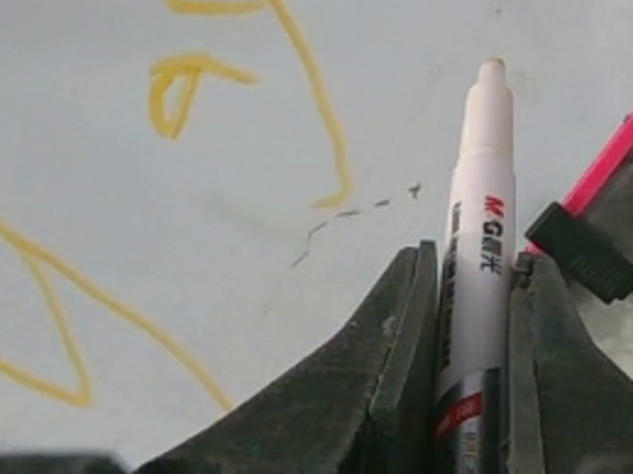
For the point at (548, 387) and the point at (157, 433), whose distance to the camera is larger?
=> The point at (157, 433).
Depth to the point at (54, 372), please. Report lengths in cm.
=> Approximately 29.8 centimetres.
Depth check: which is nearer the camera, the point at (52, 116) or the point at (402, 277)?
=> The point at (402, 277).
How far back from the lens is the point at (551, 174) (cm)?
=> Approximately 26.5 centimetres.
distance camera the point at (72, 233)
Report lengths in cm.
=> Approximately 29.0 centimetres.
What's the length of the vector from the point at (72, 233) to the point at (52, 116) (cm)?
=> Approximately 3.0 centimetres.
